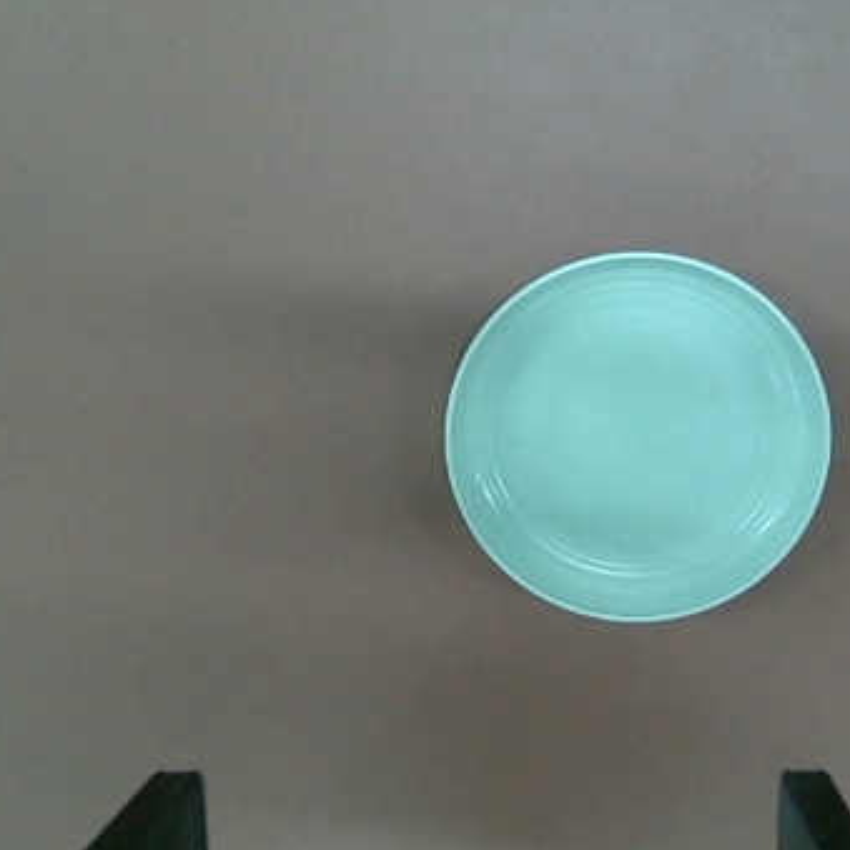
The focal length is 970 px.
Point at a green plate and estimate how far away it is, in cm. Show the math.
Position in the image: (640, 427)
Edges: (447, 437), (828, 437)
Span in pixels = 828 − 447 = 381 px
True span ≈ 19.6 cm
Distance from the camera = focal length × true span ÷ span in pixels = 970 × 19.6 ÷ 381 = 49.9 cm
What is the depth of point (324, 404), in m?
0.528
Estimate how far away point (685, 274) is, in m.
0.484
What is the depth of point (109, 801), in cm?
60.1
